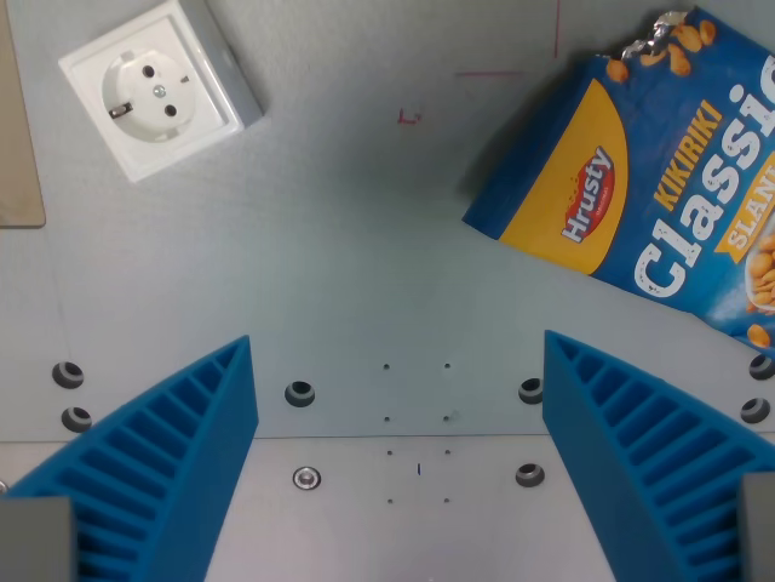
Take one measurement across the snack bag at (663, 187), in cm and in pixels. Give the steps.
True size ≈ 13.0 cm
Endpoints: (620, 287), (733, 30)
Size in pixels = sqrt((733 - 620)^2 + (287 - 30)^2) = 281 px
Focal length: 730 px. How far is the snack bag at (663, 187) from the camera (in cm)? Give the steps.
Distance = focal length * true size / size in pixels = 730 * 13.0 / 281 = 33.8 cm
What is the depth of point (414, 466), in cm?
45.8
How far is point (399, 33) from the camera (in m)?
0.361
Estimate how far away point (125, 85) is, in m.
0.334
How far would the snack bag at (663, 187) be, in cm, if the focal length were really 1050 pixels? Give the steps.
Distance = focal length * true size / size in pixels = 1050 * 13.0 / 281 = 48.6 cm
